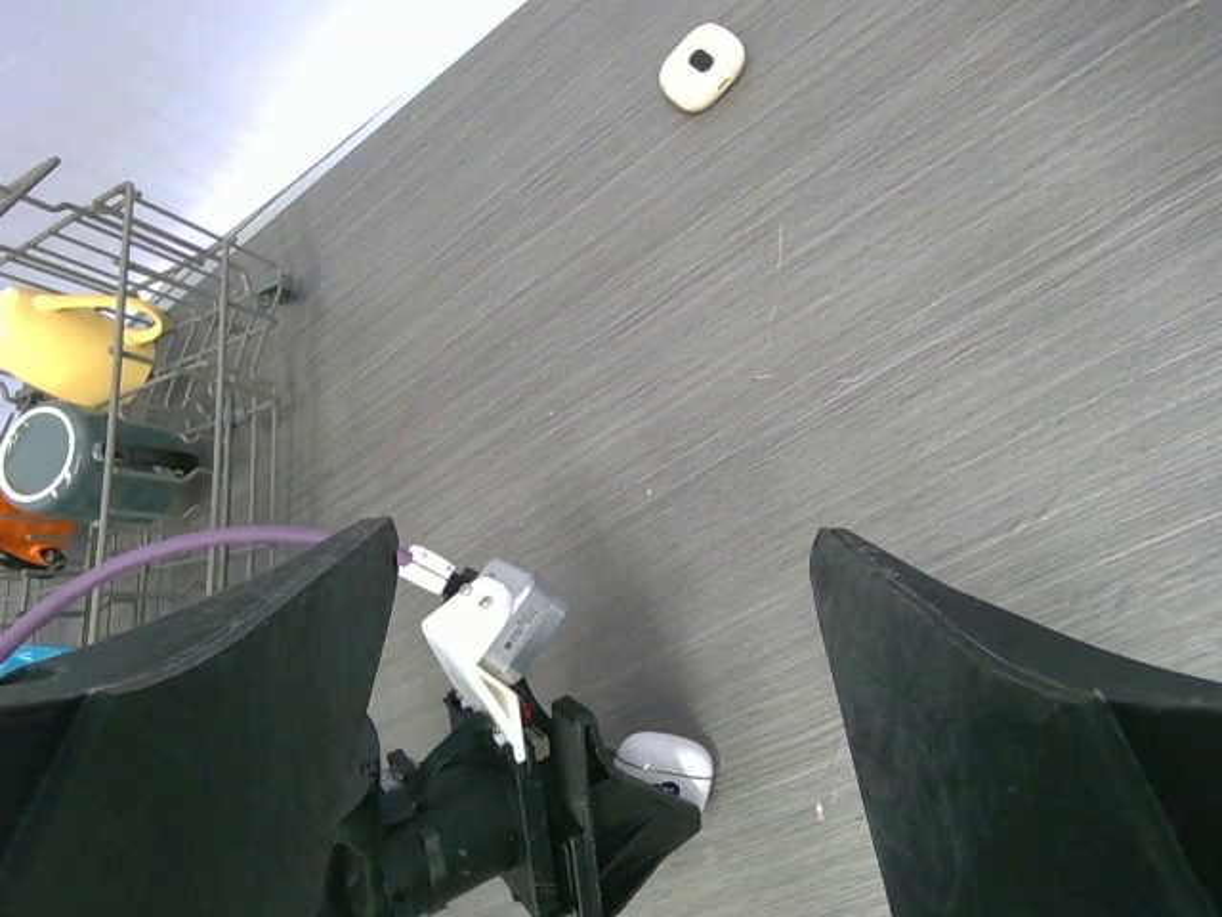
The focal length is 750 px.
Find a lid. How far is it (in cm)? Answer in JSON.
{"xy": [41, 440], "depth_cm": 53.4}
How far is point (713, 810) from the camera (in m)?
0.396
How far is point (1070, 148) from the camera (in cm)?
38.2
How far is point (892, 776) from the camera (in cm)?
10.7
